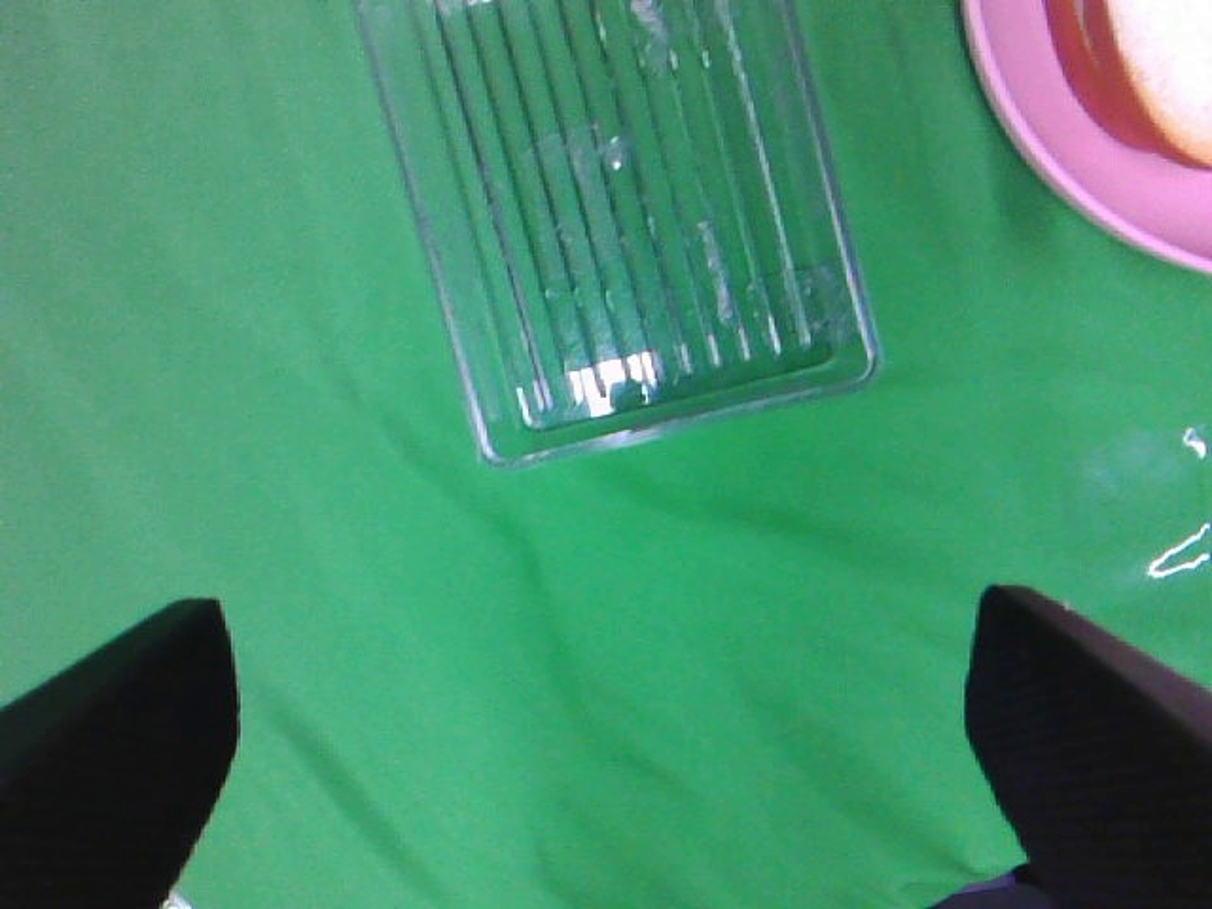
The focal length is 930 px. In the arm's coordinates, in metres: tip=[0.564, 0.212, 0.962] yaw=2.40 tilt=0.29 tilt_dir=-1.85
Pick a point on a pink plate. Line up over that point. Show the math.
Pink plate: pixel (1150, 199)
Where the gripper would land: (669, 435)
Error right in the image ≈ 0.153 m
Error up in the image ≈ 0.085 m
Image right, in the arm's axes = (cos(yaw), sin(yaw)) = (cos(2.40), sin(2.40)) = (-0.737, 0.675)
Image up, in the arm's axes = (-sin(yaw), cos(yaw)) = (-0.675, -0.737)
Move = error right × image right + error up × image up = 0.153 × (-0.737, 0.675) + 0.085 × (-0.675, -0.737) = (-0.170, 0.041) m
Target = tip + move = (0.564, 0.212) + (-0.170, 0.041) = (0.394, 0.253) m
Distance to move = √((-0.170)² + 0.041²) = 0.175 m
Already lined up (within 0.02 m)? 0.175 ≥ 0.02, so no
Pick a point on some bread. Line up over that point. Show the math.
Bread: pixel (1133, 55)
Where the gripper would land: (669, 435)
Error right in the image ≈ 0.142 m
Error up in the image ≈ 0.128 m
Image right, in the arm's axes = (cos(yaw), sin(yaw)) = (cos(2.40), sin(2.40)) = (-0.737, 0.675)
Image up, in the arm's axes = (-sin(yaw), cos(yaw)) = (-0.675, -0.737)
Move = error right × image right + error up × image up = 0.142 × (-0.737, 0.675) + 0.128 × (-0.675, -0.737) = (-0.191, 0.002) m
Target = tip + move = (0.564, 0.212) + (-0.191, 0.002) = (0.373, 0.214) m
Distance to move = √((-0.191)² + 0.002²) = 0.191 m
Already lined up (within 0.02 m)? 0.191 ≥ 0.02, so no
